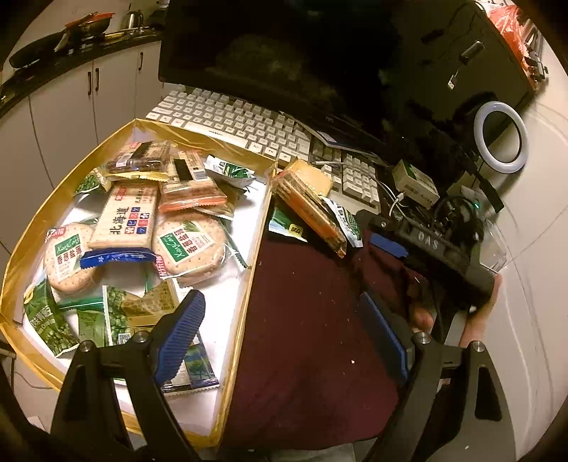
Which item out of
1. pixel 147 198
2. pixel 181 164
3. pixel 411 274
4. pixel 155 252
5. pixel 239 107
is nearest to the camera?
pixel 155 252

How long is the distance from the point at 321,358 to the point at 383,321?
133mm

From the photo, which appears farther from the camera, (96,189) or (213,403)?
(96,189)

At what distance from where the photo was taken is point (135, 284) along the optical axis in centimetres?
15.7

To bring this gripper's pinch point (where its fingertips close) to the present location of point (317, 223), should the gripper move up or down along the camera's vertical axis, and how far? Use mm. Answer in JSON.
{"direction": "up", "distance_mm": 48}

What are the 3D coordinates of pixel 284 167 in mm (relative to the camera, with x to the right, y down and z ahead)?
(5, -102, 320)

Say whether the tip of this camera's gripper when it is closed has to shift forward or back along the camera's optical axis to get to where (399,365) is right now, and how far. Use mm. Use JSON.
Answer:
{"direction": "back", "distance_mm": 68}

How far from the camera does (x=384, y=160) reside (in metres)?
0.416

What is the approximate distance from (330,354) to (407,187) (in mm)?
346

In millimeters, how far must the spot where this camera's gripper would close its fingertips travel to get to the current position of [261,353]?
83

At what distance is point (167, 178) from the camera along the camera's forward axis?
19.1cm

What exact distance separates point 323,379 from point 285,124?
0.384 m

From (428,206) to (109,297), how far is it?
0.527 m

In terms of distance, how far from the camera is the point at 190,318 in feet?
0.306

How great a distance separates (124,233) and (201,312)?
10.0 cm

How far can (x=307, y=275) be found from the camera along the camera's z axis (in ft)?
0.784

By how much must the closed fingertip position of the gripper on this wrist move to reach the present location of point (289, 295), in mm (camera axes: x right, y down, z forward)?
(9, 27, 86)

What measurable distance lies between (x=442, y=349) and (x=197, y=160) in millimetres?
279

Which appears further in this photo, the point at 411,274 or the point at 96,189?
the point at 411,274

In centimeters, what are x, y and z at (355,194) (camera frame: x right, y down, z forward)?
(12.4, -6.7, 34.2)

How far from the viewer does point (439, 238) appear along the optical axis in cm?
16.3

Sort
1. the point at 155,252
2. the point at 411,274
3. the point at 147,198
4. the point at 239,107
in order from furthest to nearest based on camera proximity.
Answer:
the point at 239,107 > the point at 411,274 > the point at 147,198 > the point at 155,252

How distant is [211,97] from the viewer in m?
0.322

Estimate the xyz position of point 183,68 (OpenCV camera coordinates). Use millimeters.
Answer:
(-178, -303, 280)

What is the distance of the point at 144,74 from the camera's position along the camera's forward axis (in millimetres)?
865

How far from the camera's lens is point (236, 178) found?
0.230 meters

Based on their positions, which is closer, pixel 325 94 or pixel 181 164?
pixel 181 164
